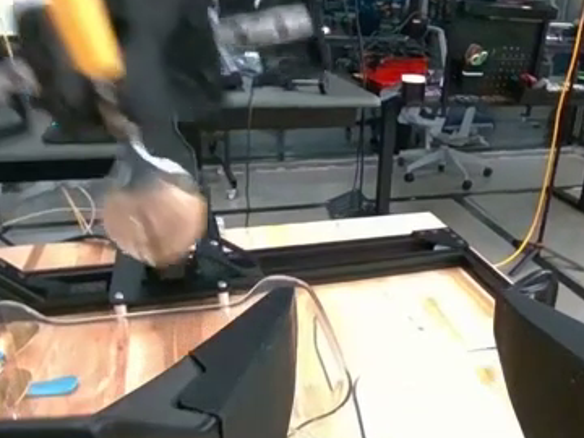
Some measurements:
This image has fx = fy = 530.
Question: What's the z-distance of the spot at pixel (x=232, y=247) from the camera? Report lengths in cm. Format: JSON
Answer: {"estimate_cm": 68.3}

Question: What is the depth value of the spot at pixel (x=88, y=339)? Report lengths in cm. Format: JSON
Answer: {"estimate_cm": 53.9}

Question: Estimate the camera's range to the spot at pixel (x=227, y=242). Report lengths in cm. Format: JSON
Answer: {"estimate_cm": 68.9}

Question: Say the depth of the spot at pixel (x=192, y=88). Report lengths in cm. Format: JSON
Answer: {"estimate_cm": 25.0}

Question: What's the depth of the spot at pixel (x=534, y=2) in this frame? Report lengths in cm. Format: JSON
Answer: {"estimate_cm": 208.0}

